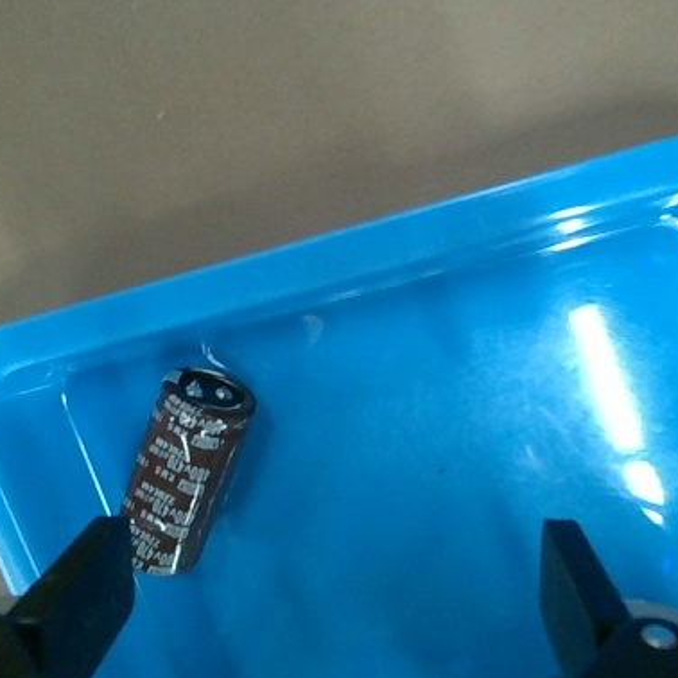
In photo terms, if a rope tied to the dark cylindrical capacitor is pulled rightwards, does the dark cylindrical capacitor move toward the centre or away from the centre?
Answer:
toward the centre
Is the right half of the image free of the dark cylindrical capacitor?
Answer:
yes
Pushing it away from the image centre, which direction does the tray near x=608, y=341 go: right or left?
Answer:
right
